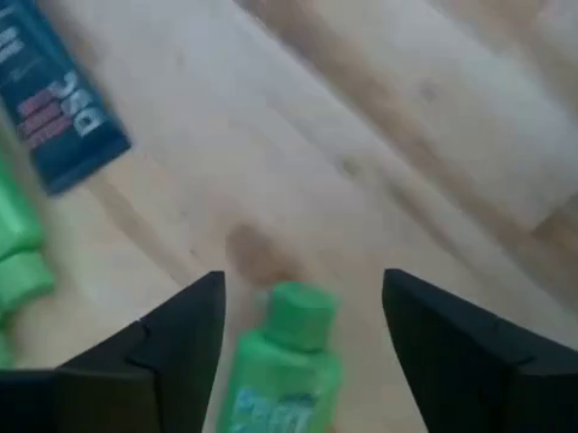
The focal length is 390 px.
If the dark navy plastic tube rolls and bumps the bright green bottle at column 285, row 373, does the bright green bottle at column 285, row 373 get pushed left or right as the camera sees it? Right.
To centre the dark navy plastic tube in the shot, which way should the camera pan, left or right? Left.
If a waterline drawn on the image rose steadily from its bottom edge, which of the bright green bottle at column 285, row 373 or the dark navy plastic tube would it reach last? The dark navy plastic tube.
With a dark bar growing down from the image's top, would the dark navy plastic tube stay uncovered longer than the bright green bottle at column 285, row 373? No.
